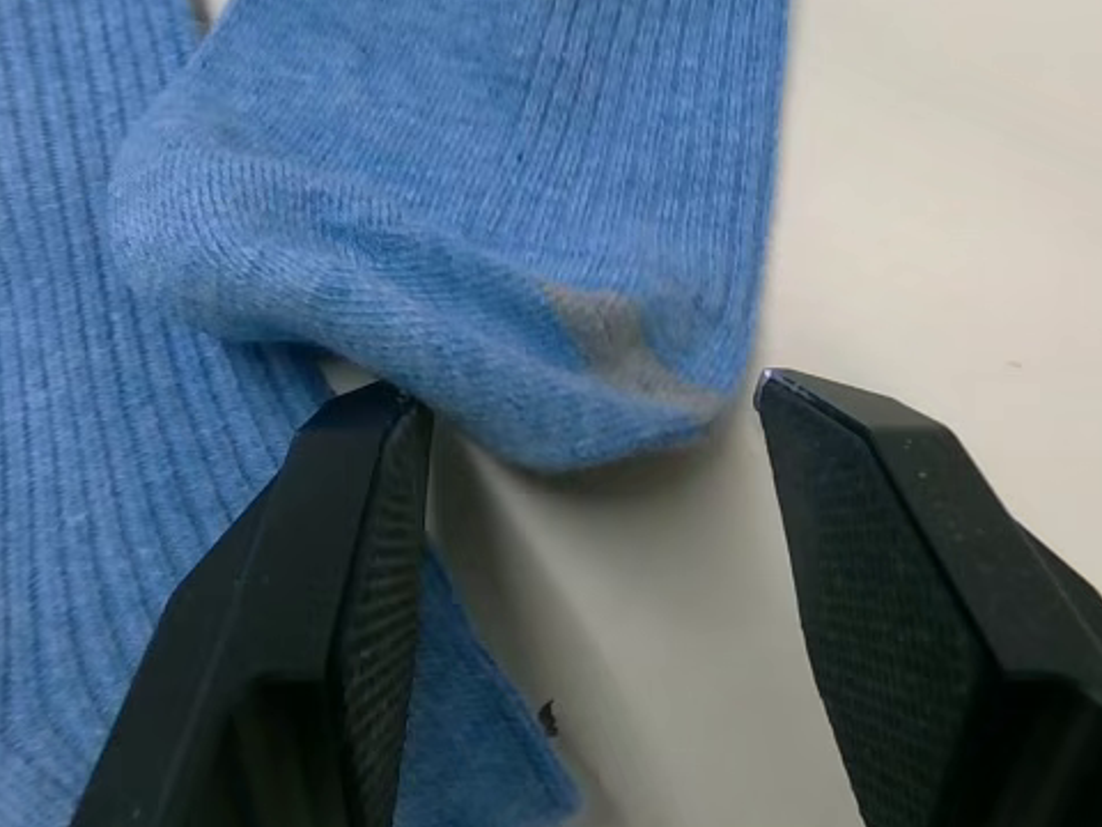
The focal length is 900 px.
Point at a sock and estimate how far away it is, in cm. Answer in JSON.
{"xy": [462, 150], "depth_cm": 10.8}
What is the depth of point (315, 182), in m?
0.097
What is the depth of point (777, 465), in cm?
9.1
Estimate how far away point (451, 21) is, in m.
0.116
